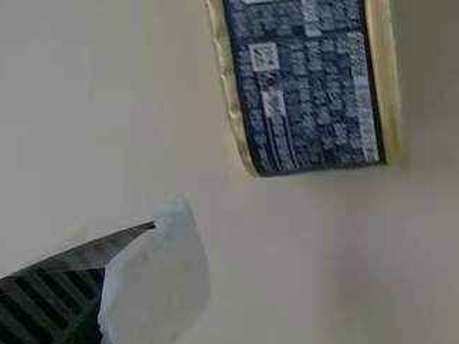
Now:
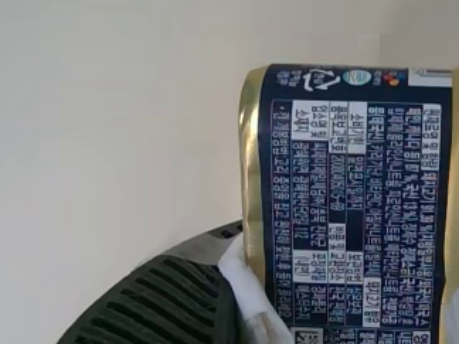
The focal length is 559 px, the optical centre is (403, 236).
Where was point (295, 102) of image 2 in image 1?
out of view
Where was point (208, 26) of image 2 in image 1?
out of view
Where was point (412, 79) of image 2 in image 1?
out of view
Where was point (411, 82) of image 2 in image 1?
out of view
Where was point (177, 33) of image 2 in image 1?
out of view
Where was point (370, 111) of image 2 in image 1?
out of view
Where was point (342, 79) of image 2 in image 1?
out of view
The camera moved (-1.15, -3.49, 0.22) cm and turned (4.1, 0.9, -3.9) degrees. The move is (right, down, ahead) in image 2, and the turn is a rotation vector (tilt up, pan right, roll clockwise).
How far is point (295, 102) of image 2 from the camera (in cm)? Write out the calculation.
Same point in image 1: out of view, so can't triangulate
Depth ~ 9.8 cm
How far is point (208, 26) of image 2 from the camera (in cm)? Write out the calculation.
Same point in image 1: out of view, so can't triangulate
Depth ~ 17.9 cm
